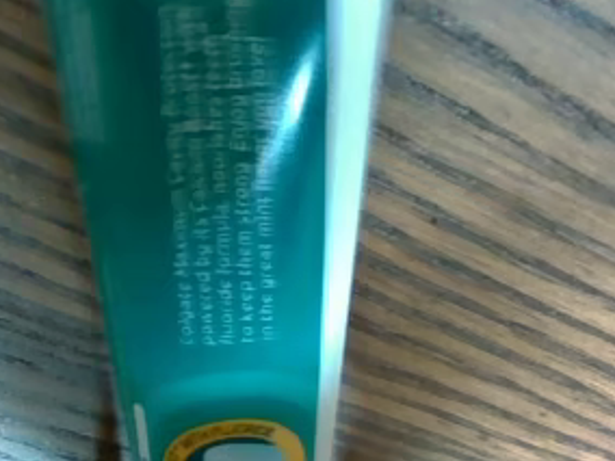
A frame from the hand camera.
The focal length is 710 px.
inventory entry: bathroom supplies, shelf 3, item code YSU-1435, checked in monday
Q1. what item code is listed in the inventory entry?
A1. the item code is YSU-1435.

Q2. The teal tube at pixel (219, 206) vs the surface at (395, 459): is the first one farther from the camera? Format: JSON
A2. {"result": false}

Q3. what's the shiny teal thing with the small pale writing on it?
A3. a tube of colgate toothpaste

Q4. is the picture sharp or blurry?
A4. it's pretty blurry, so the small print is hard to read.

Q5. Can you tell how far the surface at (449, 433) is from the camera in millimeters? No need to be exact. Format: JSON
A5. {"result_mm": 92}

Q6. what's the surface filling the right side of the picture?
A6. a brown wood-grain surface

